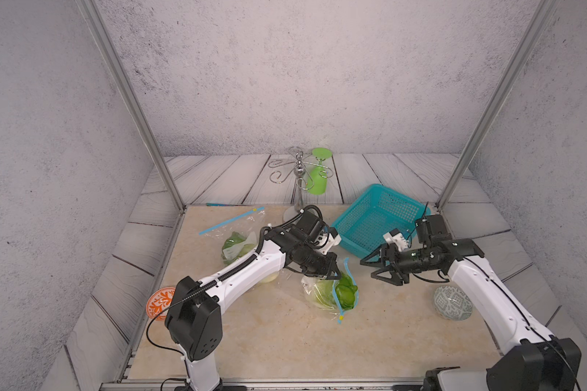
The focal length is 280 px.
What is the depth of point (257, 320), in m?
0.899
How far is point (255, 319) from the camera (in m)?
0.902
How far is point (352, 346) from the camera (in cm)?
84.5
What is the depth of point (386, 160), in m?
1.107
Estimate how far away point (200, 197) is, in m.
1.252
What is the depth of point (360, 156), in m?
1.091
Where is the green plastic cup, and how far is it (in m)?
(318, 180), 1.093 m
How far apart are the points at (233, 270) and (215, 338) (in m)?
0.123
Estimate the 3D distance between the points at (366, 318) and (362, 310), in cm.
2.8
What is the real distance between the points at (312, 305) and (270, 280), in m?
0.166
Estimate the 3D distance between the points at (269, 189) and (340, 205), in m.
0.328
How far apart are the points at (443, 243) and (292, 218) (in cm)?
33.6
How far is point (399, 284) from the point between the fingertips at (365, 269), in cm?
9.6
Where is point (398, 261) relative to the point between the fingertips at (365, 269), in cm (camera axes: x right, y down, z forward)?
6.2, -3.3, -8.0
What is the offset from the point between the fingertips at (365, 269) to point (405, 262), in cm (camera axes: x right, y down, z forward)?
7.6, -3.1, -8.9
